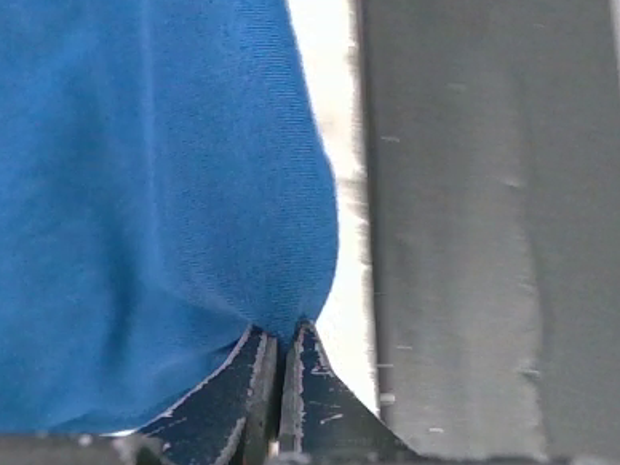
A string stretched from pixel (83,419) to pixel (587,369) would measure 199 millimeters.
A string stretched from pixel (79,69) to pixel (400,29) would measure 130 millimeters.
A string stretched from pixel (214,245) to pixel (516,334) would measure 153 millimeters.
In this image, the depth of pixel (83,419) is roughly 221 millimeters.
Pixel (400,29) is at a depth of 265 millimeters.
